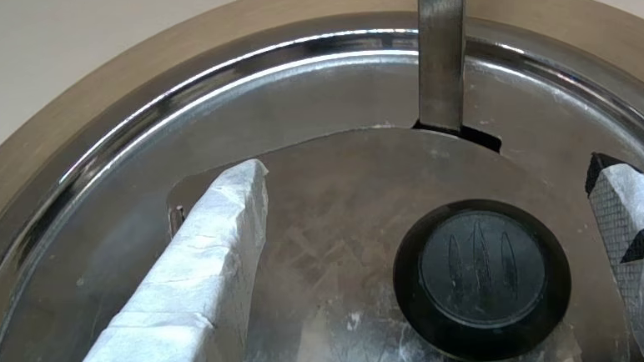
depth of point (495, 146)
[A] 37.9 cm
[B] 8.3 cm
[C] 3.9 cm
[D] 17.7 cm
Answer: D
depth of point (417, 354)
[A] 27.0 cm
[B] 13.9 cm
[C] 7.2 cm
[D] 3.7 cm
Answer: B
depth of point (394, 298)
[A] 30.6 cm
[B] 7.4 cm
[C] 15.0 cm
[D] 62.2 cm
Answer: C
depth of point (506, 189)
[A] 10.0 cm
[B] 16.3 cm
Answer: B
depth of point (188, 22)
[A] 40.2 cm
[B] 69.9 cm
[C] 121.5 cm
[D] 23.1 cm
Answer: D
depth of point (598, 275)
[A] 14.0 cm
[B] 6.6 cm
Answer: A
